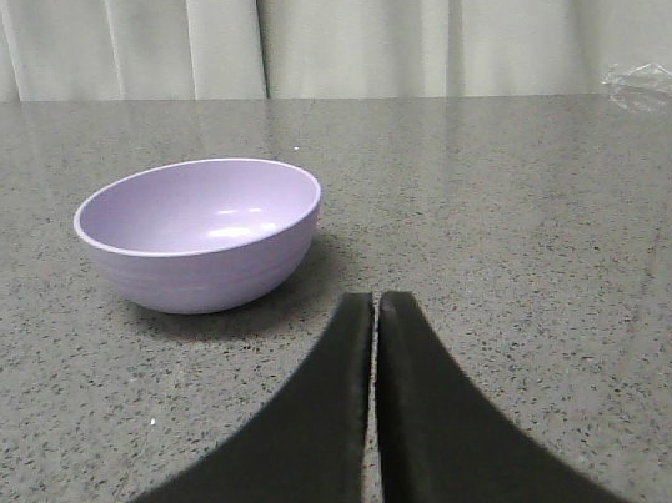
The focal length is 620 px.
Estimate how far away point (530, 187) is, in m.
0.51
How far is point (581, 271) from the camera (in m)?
0.38
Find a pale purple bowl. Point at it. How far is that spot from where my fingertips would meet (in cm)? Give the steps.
Where the fingertips would meet: pixel (378, 341), depth ≈ 12.0 cm
Pale purple bowl: pixel (191, 237), depth ≈ 39.5 cm
Forward = object depth - fingertip depth = 39.5 - 12.0 = 27.5 cm
Right of the fingertips ≈ -11.7 cm
Down from the fingertips ≈ 0.3 cm
Total distance = √(forward² + right² + down²) = √(27.5² + (-11.7)² + 0.3²) = 29.9 cm
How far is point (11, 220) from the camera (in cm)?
47.5
